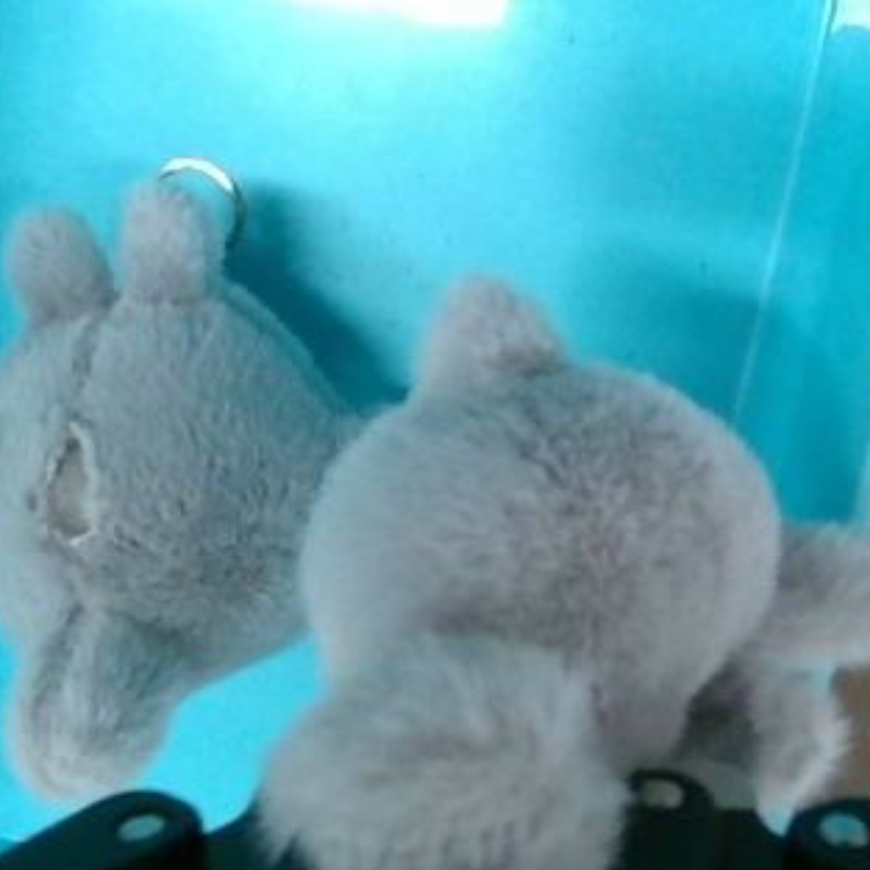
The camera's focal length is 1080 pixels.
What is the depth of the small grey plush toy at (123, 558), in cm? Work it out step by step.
Actual size ≈ 12.3 cm
Endpoints: (63, 799), (210, 217)
Size in the image = √((210 - 63)² + (799 - 217)²) = 600 px
Distance from the camera = focal length · actual size / size in the image = 1080 · 12.3 / 600 = 22.1 cm
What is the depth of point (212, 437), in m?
0.23
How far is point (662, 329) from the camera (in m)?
0.27
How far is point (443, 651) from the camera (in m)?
0.12
